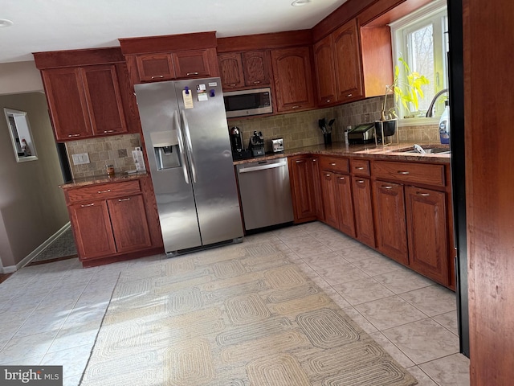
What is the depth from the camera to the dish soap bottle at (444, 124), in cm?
243.0
